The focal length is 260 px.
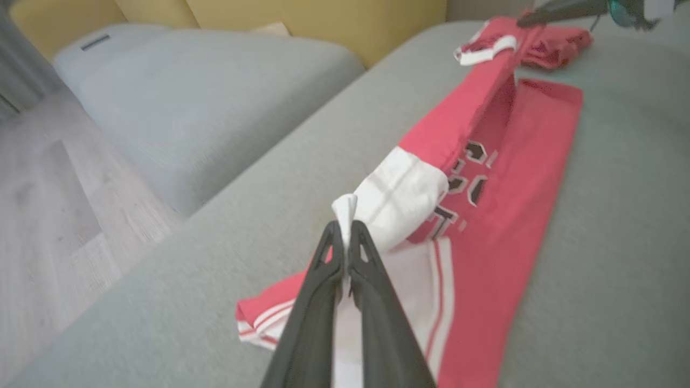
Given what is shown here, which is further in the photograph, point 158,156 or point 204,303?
point 158,156

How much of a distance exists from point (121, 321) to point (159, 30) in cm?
154.7

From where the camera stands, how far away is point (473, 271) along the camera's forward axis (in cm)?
21.1

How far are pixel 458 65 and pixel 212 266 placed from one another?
0.464 meters

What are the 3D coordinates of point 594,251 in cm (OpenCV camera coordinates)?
(21.0, 3.9, 21.4)

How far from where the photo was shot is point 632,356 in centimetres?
17.0

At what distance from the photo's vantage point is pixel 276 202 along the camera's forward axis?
1.022 feet

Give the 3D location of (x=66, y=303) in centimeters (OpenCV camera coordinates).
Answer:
(-84.9, 30.0, 75.7)

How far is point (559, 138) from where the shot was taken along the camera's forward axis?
10.83 inches

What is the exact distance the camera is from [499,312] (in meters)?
0.191

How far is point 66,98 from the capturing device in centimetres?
209.7

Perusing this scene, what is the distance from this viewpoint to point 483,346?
17.8 cm

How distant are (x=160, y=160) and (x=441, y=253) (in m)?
0.552

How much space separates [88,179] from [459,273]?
1.626 meters

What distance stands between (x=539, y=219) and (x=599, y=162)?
0.117m

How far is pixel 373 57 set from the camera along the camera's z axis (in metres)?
0.723

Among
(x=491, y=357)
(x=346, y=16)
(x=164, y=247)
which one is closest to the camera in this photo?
(x=491, y=357)

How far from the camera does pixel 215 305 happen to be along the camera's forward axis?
0.243 metres

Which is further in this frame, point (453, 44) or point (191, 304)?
point (453, 44)

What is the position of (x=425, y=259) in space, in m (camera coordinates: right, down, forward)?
(0.064, 0.043, 0.210)

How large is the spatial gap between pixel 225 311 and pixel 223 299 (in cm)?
1.2

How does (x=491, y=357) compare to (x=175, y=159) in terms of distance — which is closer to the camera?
(x=491, y=357)

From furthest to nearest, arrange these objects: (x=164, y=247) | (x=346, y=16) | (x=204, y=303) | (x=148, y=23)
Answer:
(x=148, y=23)
(x=346, y=16)
(x=164, y=247)
(x=204, y=303)
